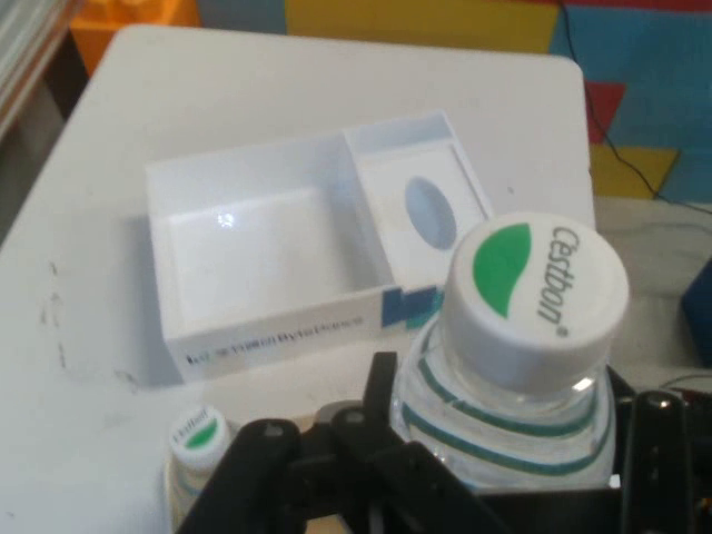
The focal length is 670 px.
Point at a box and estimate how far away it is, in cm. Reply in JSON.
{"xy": [303, 245], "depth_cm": 68.1}
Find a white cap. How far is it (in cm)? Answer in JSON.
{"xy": [198, 438], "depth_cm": 37.0}
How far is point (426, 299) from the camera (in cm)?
58.7
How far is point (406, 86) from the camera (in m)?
0.825
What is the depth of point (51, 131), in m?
1.115
